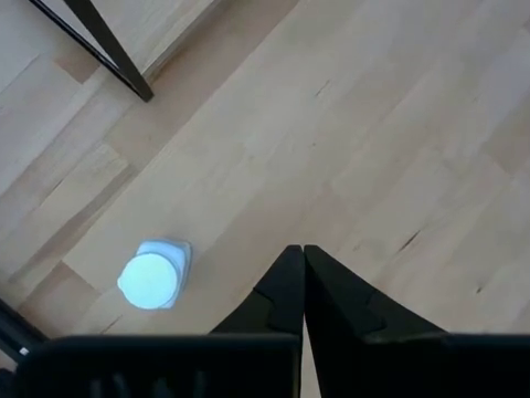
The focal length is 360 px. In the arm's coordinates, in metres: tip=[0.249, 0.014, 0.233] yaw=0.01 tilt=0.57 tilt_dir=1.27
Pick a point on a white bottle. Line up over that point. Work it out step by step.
White bottle: at (155, 274)
Where the gripper would land: (230, 270)
Error right in the picture ≈ -0.060 m
Error up in the picture ≈ -0.003 m
Picture right, in the arm's axes = (cos(yaw), sin(yaw)) = (cos(0.01), sin(0.01)) = (1.000, 0.010)
Picture up, in the arm's axes = (-sin(yaw), cos(yaw)) = (-0.010, 1.000)
Move = error right × picture right + error up × picture up = -0.060 × (1.000, 0.010) + (-0.003) × (-0.010, 1.000) = (-0.060, -0.004) m
Goal = tip + move = (0.249, 0.014) + (-0.060, -0.004) = (0.189, 0.010) m
Length of the move = √((-0.060)² + (-0.004)²) = 0.060 m
Lined up to begin with (within 0.02 m)? 0.060 ≥ 0.02, so no
